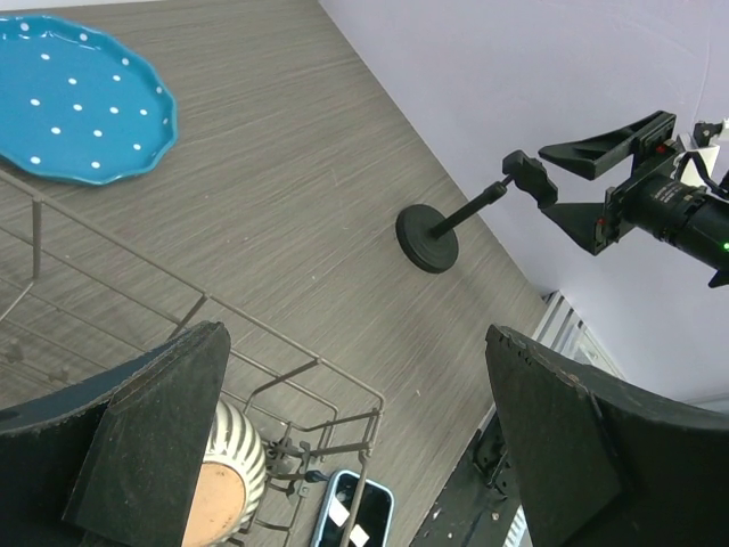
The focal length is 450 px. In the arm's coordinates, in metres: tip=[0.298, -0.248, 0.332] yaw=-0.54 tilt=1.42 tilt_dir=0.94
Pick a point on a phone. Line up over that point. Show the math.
Phone: at (370, 530)
Spot straight below the gripper: (165, 452)
Gap right in the picture: about 0.206 m
Gap up in the picture: about -0.060 m
Picture right, in the arm's axes = (cos(yaw), sin(yaw)) = (cos(-0.54), sin(-0.54)) = (0.858, -0.514)
Picture up, in the arm's axes = (-sin(yaw), cos(yaw)) = (0.514, 0.858)
Move = gap right * picture right + gap up * picture up = 0.206 * (0.858, -0.514) + (-0.060) * (0.514, 0.858) = (0.146, -0.157) m
New position = tip + move = (0.298, -0.248) + (0.146, -0.157) = (0.444, -0.405) m
Length of the move = sqrt(0.146^2 + (-0.157)^2) = 0.214 m
Lined up already (within 0.02 m)? 0.214 >= 0.02, so no
